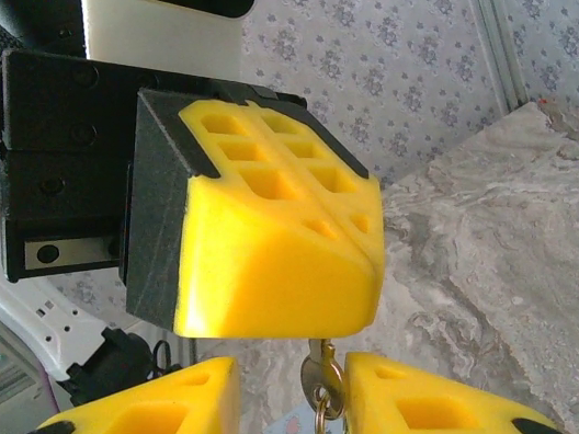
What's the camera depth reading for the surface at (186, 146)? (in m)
0.08 m
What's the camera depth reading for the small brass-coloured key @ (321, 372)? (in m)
0.09 m
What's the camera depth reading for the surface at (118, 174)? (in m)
0.12 m
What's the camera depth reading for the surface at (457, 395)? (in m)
0.07 m
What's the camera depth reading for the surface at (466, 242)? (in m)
0.54 m
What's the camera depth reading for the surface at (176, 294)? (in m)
0.08 m
